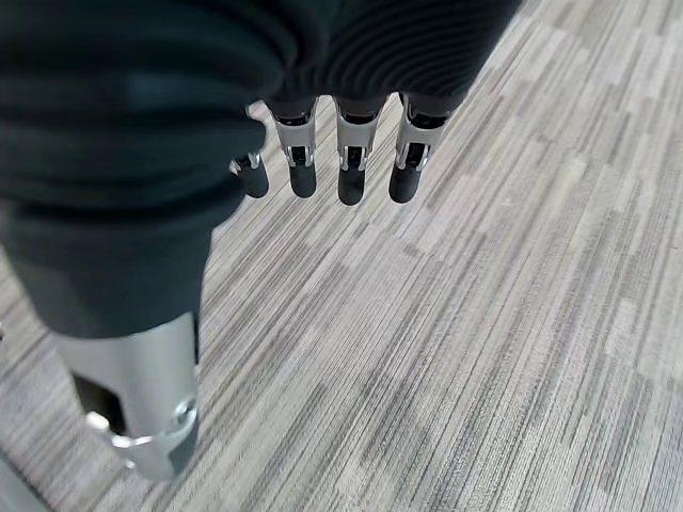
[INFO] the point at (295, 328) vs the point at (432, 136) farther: The point at (295, 328).
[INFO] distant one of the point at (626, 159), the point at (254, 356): The point at (626, 159).
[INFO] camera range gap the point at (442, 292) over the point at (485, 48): 59.9 centimetres.
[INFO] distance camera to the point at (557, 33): 93.0 centimetres.
